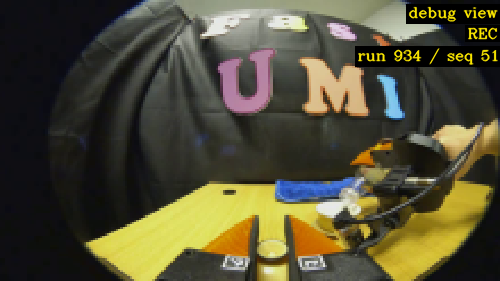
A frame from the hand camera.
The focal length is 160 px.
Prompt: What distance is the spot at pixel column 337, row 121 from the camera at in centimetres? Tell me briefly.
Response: 57.2 cm.

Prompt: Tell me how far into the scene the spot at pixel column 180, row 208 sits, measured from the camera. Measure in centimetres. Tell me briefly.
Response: 34.8 cm, roughly.

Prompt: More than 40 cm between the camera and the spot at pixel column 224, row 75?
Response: yes

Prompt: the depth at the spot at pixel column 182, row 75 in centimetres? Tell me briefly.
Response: It's about 66.1 cm away.

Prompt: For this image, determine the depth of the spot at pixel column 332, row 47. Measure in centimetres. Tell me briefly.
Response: Looks like 57.6 cm.

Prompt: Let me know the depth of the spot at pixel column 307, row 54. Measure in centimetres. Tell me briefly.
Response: It's about 59.6 cm away.

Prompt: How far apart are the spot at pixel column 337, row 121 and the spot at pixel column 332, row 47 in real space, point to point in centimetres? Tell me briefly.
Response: My estimate is 48.0 cm.

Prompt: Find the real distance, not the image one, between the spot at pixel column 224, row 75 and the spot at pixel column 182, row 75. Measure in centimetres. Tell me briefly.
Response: Around 22.3 cm.

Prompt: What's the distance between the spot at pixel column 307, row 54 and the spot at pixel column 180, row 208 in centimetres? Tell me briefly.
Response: I'd say 86.3 cm.

